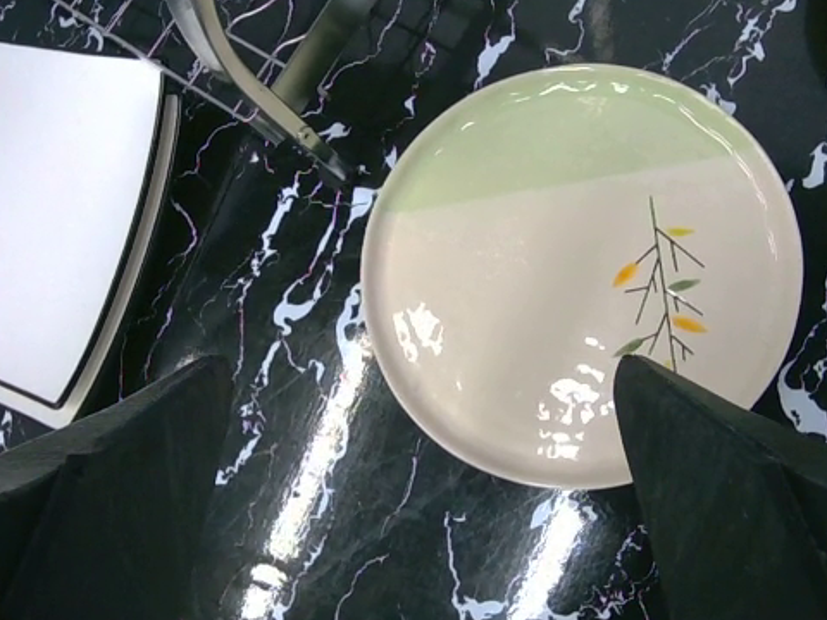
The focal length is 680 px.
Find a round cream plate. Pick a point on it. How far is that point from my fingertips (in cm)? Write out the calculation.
Where the fingertips would meet: pixel (420, 372), depth ≈ 14.9 cm
Round cream plate: pixel (584, 216), depth ≈ 33.7 cm
Forward = object depth - fingertip depth = 33.7 - 14.9 = 18.8 cm
Right of the fingertips ≈ 8.0 cm
Down from the fingertips ≈ -5.4 cm
Straight-line distance = sqrt(forward^2 + right^2 + down^2) = sqrt(18.8^2 + 8.0^2 + (-5.4)^2) = 21.1 cm
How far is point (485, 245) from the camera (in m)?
0.349
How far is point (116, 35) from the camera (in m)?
0.466
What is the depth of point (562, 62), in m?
0.365
